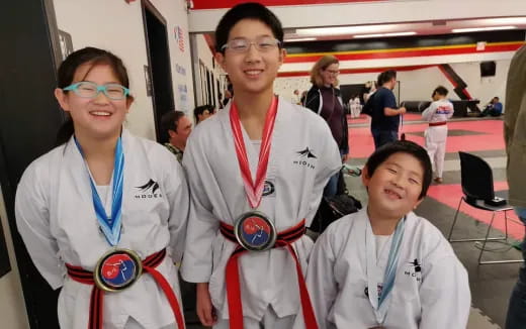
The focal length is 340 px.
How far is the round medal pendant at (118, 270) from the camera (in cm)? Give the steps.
Edge pixels: (93, 271), (142, 271)
Real span ≈ 16.5 cm
Span in the image = 142 - 93 = 49 px
Depth = focal length · real span / span in the image = 340 · 16.5 / 49 = 114.5 cm
